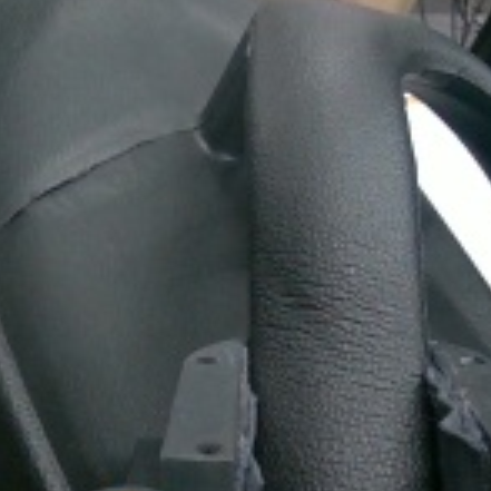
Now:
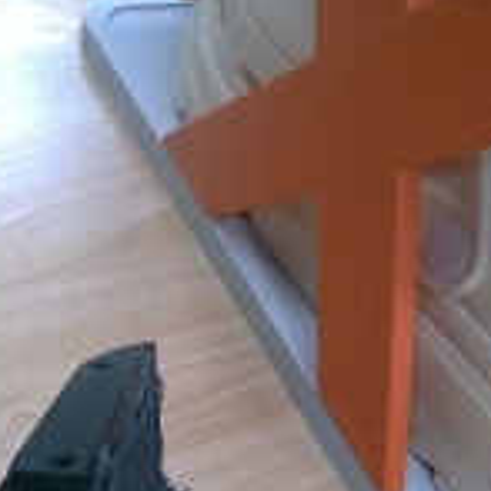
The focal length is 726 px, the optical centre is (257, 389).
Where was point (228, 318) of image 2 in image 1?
out of view
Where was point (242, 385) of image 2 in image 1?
out of view
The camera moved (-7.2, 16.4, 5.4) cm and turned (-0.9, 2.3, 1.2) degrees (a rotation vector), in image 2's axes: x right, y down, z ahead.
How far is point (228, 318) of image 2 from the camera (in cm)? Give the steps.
Match in image 1: out of view, so can't triangulate
Depth by eye ≈ 23.3 cm
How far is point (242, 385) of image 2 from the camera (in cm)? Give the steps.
Match in image 1: out of view, so can't triangulate
Depth by eye ≈ 22.2 cm
